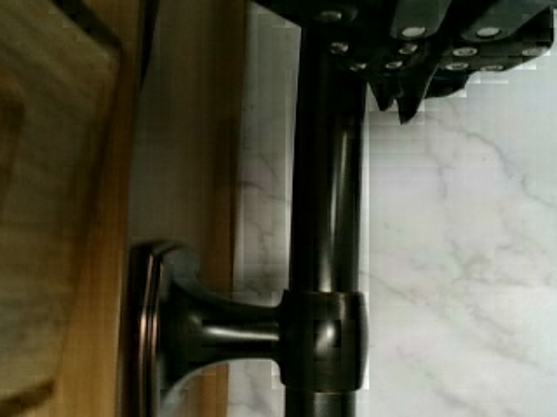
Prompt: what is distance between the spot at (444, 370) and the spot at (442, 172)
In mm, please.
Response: 85

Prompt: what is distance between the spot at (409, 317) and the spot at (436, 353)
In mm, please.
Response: 19

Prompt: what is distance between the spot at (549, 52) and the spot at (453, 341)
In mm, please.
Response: 132

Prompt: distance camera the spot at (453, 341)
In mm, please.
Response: 230

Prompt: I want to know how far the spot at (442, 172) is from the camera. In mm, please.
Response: 234

